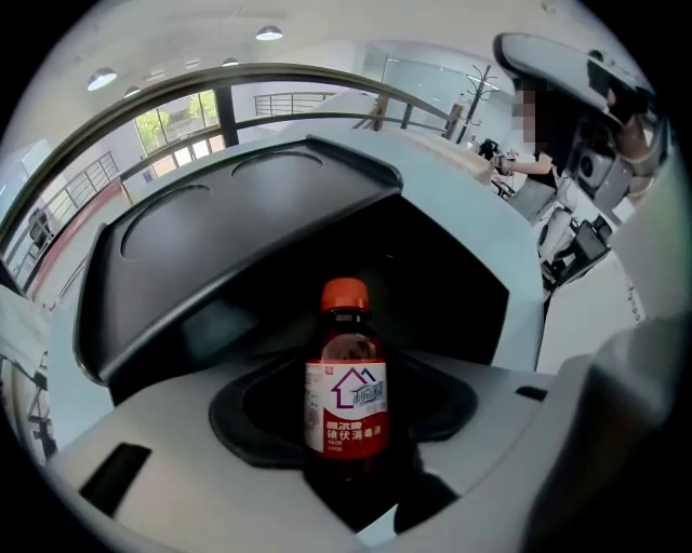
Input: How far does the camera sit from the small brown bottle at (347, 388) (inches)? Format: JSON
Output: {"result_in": 2.7}
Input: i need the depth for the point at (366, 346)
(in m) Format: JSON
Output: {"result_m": 0.080}
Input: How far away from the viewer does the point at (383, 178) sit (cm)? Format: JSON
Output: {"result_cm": 13.2}
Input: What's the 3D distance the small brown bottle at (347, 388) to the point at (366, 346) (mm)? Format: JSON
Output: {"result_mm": 23}
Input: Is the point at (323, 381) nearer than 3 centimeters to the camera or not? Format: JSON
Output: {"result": false}
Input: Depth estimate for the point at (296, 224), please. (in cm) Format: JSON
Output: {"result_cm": 8.9}
